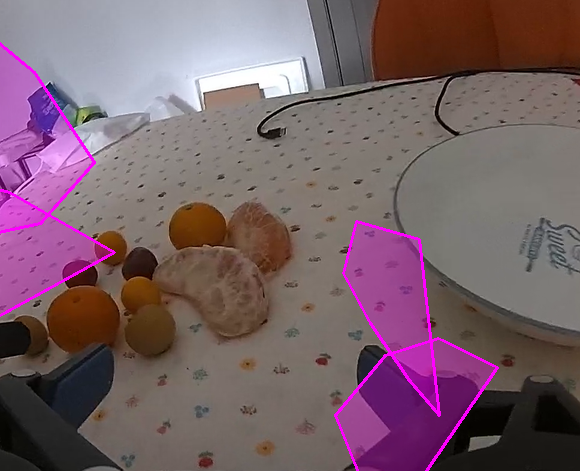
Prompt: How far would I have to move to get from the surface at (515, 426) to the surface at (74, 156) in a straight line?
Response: Around 57.9 cm

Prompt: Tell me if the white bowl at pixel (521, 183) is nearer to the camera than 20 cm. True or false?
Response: False

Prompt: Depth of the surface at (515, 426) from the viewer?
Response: Around 6.8 cm

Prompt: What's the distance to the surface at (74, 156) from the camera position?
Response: Around 53.0 cm

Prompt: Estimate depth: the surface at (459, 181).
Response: Around 27.4 cm

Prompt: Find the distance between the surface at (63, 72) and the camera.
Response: Around 177.6 cm

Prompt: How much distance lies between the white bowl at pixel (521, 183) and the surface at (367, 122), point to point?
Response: Around 20.2 cm

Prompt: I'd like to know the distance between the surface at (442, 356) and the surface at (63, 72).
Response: Around 209.0 cm

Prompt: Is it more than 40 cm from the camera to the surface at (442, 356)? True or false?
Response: False

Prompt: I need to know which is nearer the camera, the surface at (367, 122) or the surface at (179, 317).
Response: The surface at (179, 317)

